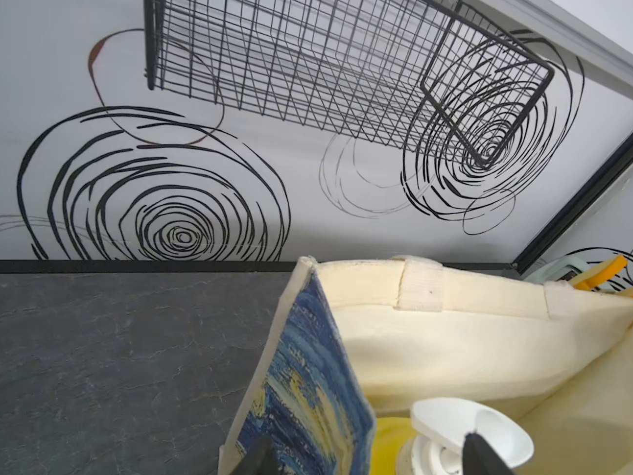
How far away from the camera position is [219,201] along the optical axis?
494 millimetres

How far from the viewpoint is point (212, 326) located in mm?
446

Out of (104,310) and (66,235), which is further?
(66,235)

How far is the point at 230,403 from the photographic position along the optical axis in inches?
15.14

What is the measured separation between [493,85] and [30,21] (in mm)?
508

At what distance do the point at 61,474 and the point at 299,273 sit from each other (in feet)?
1.028

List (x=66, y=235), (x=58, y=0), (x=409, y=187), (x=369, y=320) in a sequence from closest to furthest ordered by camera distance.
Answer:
(x=369, y=320) → (x=58, y=0) → (x=66, y=235) → (x=409, y=187)

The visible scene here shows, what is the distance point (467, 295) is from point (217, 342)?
321mm

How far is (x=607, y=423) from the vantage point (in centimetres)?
25.1

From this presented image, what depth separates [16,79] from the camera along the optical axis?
364 mm

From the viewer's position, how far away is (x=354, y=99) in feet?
1.407

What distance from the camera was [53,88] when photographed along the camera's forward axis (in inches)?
14.73

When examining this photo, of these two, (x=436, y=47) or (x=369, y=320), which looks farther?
(x=436, y=47)

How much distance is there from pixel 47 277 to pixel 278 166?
0.297m

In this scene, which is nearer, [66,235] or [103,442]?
[103,442]

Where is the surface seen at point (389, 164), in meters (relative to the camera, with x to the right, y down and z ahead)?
(0.117, -0.105, 0.511)

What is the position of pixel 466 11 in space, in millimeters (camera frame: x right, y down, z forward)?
(175, -243, 371)

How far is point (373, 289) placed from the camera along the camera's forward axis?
20.6 centimetres

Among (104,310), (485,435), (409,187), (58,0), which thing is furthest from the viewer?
(409,187)

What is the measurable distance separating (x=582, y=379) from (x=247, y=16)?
1.529 feet

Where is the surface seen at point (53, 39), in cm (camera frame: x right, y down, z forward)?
(-23.0, -16.4, 34.7)

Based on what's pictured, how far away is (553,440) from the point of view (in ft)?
0.929

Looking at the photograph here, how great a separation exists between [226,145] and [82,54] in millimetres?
146
